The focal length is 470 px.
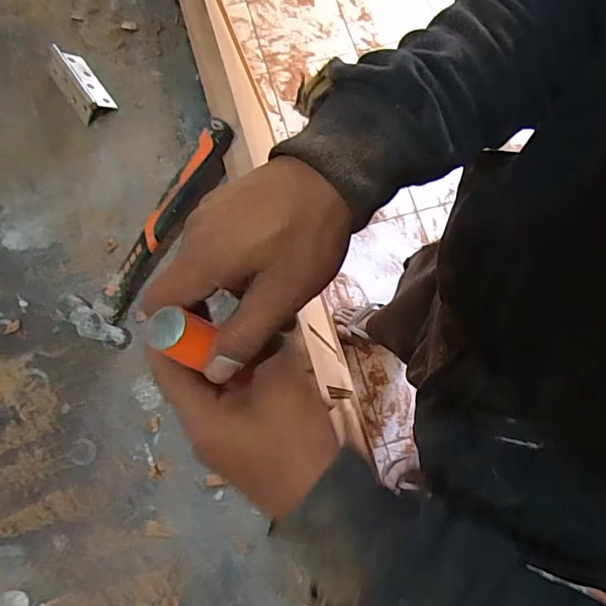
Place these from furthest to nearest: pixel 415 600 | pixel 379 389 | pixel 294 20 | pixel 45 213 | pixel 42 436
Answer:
pixel 294 20, pixel 379 389, pixel 45 213, pixel 42 436, pixel 415 600

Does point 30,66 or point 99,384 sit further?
point 30,66

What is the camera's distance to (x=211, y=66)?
0.589 metres

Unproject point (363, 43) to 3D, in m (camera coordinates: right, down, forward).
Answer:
(0.221, -0.942, 1.666)

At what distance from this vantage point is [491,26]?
9.65 inches

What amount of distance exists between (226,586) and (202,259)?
0.409 meters

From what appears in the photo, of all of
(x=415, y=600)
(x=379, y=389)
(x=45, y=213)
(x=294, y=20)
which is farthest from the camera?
(x=294, y=20)

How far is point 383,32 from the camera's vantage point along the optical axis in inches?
66.57

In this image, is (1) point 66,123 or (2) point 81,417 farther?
(1) point 66,123

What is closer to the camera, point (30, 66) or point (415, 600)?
point (415, 600)

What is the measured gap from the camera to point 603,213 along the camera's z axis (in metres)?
0.263

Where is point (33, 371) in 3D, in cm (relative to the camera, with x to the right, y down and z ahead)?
(-30.4, 7.7, 54.7)

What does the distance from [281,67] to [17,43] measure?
1.145m

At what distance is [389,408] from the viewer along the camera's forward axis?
51.33 inches

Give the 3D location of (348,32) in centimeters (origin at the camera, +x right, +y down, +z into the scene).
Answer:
(17.0, -99.6, 169.6)

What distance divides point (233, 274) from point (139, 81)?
53.7 centimetres

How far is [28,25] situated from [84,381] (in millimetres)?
522

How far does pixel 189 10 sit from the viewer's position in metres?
0.614

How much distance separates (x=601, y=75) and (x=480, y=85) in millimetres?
59

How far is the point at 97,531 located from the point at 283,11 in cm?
181.0

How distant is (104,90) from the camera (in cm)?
63.7

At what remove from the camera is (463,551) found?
0.245 meters

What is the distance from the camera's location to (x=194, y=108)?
0.623 metres
